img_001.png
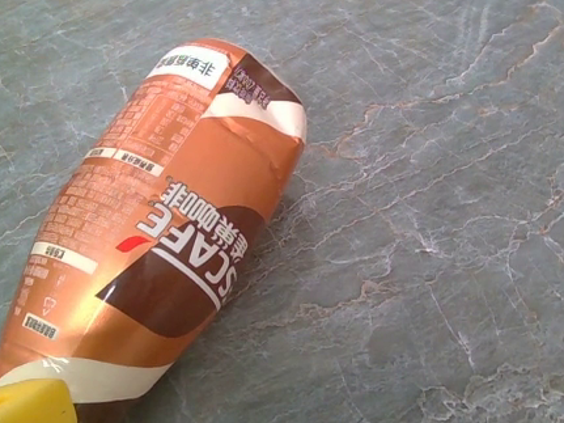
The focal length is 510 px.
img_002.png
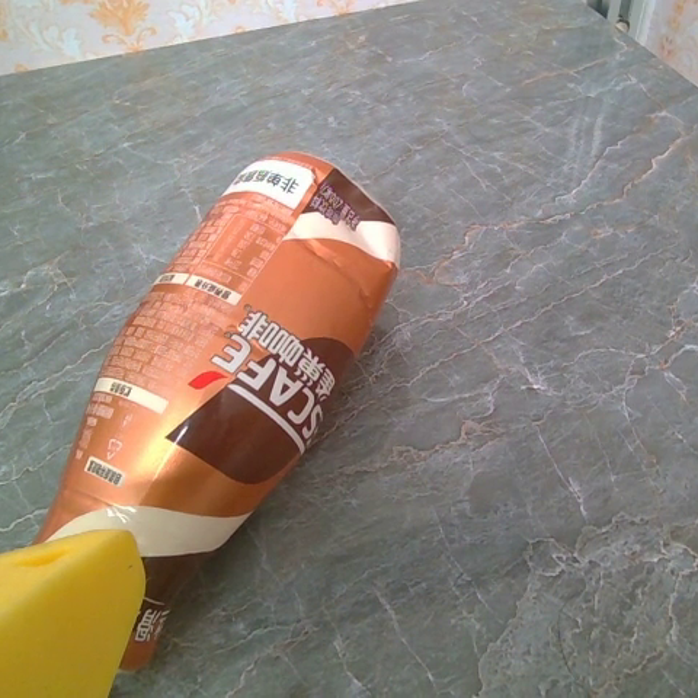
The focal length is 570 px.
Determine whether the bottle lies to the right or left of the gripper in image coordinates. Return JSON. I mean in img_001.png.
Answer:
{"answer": "left"}
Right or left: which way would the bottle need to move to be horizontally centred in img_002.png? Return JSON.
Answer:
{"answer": "right"}
